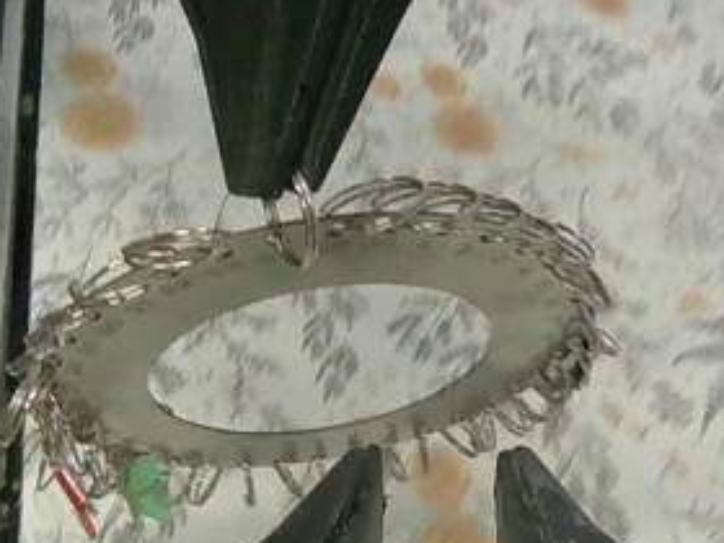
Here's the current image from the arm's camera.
Need the camera-distance difference: the point at (673, 345) minus the point at (205, 412). Answer in cm. Answer in a sentence. Answer: That's about 7 centimeters.
